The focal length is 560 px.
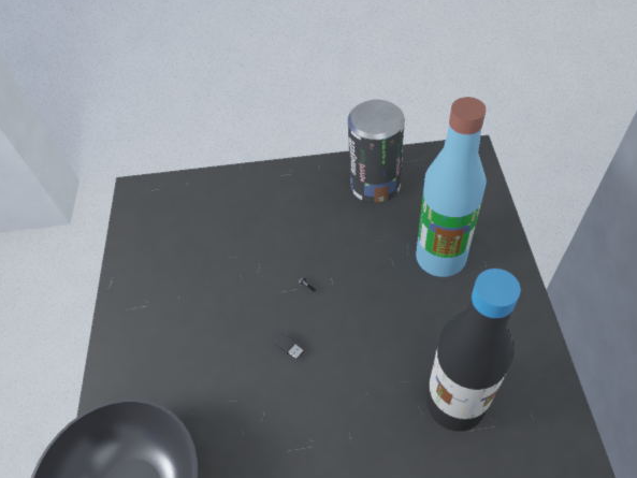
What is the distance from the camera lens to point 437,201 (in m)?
0.557

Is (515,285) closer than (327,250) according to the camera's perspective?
Yes

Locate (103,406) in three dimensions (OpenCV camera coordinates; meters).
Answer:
(-0.210, 0.163, 0.549)

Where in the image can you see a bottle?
(474, 353)

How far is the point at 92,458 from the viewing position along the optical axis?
557mm

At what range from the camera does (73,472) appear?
54.6cm

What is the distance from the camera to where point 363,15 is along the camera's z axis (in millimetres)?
2484

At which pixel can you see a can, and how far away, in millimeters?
(375, 149), 646 millimeters

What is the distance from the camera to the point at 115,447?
564mm

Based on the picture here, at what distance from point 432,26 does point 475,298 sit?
225.7 cm

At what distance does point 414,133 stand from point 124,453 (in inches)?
66.32

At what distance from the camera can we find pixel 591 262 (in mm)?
975

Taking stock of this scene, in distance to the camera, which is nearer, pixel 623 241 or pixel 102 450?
pixel 102 450

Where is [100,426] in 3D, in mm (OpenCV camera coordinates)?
(-216, 186, 559)

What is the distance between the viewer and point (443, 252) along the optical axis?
620 millimetres

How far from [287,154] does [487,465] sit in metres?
1.608

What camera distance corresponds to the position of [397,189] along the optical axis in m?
0.728

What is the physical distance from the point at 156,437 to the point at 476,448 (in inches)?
12.45
